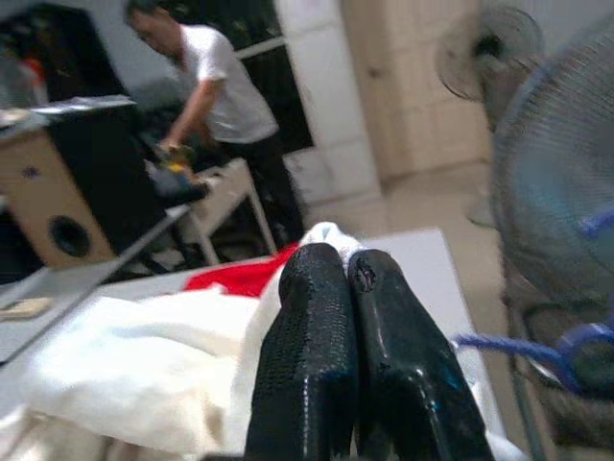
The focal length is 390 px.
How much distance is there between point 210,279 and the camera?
0.586 m

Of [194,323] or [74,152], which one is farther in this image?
[74,152]

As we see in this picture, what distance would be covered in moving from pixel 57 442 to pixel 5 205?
3.061ft

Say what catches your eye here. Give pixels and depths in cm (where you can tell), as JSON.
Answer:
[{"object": "white garment", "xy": [125, 374], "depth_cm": 22.3}, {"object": "person", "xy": [225, 125]}]

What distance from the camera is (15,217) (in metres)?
0.948

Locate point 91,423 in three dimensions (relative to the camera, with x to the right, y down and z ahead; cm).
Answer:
(-12.2, 10.5, 21.8)

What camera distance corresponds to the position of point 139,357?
0.758 feet

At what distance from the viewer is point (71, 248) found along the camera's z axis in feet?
3.135

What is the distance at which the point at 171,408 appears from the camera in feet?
0.715

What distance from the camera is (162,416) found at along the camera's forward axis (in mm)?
216

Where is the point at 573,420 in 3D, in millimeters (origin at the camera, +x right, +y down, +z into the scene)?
(430, 300, 635)

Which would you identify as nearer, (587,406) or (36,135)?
(587,406)

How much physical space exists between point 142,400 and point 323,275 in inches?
7.46

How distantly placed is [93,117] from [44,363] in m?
0.881

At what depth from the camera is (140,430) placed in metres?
0.215

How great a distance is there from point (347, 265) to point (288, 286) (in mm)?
18

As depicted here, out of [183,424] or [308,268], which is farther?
[183,424]

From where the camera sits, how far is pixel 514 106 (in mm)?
603
